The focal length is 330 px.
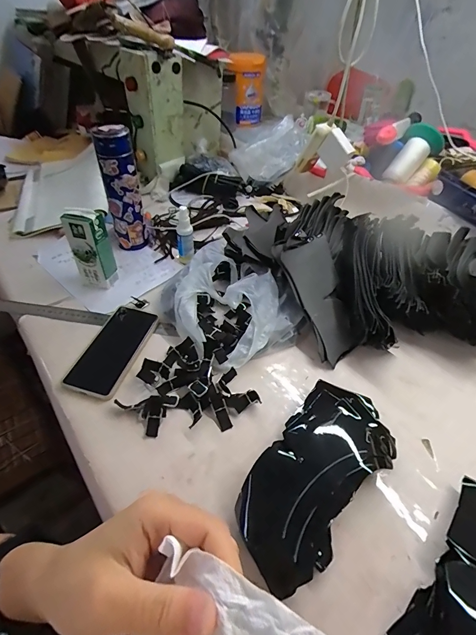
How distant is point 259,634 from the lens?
0.13 metres

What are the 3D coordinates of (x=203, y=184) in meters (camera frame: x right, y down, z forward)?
(-0.087, -0.336, 0.848)

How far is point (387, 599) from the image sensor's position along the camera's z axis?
0.32 metres

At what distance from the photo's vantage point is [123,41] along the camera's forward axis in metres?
0.72

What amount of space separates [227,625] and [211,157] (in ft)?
3.19

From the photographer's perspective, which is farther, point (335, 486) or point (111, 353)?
point (111, 353)

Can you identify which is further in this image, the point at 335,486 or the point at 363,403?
the point at 363,403

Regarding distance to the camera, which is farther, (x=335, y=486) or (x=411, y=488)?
(x=411, y=488)

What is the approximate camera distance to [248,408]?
0.45 meters

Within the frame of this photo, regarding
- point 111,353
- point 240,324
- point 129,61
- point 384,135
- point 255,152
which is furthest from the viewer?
point 255,152

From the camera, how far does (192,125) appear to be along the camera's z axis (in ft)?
3.11

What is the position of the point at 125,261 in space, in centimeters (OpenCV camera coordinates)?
(-22.7, -11.4, 67.7)

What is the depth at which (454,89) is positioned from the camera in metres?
1.60

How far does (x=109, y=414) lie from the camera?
439 millimetres

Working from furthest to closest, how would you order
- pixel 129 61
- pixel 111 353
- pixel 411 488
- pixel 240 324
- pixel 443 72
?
pixel 443 72 → pixel 129 61 → pixel 240 324 → pixel 111 353 → pixel 411 488

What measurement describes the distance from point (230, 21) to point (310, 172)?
2.448ft

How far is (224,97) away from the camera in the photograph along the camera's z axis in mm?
1026

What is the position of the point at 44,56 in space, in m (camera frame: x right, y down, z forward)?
(-0.577, -0.777, 0.999)

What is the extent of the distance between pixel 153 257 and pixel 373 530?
0.56 meters

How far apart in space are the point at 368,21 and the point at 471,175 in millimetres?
347

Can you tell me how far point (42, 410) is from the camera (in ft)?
2.19

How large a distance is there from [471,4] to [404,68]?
0.32 meters

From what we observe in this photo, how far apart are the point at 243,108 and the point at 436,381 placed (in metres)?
1.02
